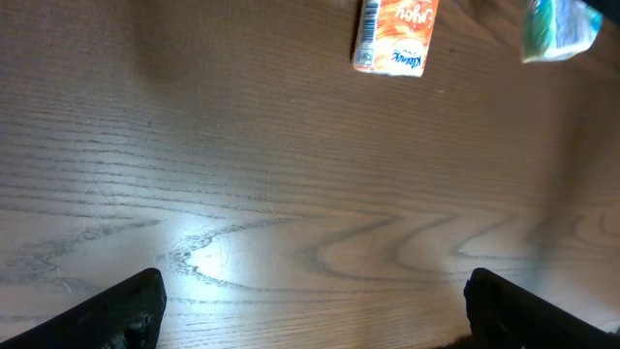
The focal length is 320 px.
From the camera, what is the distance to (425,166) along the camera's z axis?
1.057ft

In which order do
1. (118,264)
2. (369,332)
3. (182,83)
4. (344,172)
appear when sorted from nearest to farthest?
(182,83), (118,264), (344,172), (369,332)

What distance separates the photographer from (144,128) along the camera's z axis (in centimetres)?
20.8

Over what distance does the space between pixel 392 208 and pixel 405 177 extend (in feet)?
0.112

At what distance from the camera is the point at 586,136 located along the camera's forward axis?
1.401 ft

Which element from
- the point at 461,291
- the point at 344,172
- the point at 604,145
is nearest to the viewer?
the point at 344,172

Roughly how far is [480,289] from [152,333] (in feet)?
0.307

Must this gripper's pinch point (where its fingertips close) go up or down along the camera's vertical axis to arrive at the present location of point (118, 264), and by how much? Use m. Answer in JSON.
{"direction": "down", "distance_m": 0.031}

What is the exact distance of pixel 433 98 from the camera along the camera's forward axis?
0.299 metres

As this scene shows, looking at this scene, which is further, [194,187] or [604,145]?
[604,145]

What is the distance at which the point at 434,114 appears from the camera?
0.305 metres

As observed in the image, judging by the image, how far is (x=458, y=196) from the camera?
1.175ft

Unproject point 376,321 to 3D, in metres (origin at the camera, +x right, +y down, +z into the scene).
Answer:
(0.076, 0.172, 0.369)

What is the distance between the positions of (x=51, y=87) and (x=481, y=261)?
477mm

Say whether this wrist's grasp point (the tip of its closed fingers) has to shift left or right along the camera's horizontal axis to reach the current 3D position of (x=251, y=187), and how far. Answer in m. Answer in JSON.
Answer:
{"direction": "left", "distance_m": 0.047}

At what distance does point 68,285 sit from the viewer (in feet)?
0.721

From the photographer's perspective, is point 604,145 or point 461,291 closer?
point 461,291

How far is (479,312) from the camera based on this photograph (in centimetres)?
8.7

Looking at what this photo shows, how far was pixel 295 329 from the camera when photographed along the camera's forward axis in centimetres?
32.1

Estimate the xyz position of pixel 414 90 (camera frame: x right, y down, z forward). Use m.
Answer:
(0.093, -0.077, 0.287)

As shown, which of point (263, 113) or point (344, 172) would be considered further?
point (344, 172)

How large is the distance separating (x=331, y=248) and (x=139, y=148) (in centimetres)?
18.9

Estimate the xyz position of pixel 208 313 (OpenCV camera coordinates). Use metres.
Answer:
(-0.090, 0.121, 0.273)

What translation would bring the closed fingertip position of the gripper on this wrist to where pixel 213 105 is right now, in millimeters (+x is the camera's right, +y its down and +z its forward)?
(-68, -83, 126)

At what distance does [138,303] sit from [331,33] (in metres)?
0.220

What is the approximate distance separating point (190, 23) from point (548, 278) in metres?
0.627

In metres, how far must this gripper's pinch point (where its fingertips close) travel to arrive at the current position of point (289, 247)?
0.194
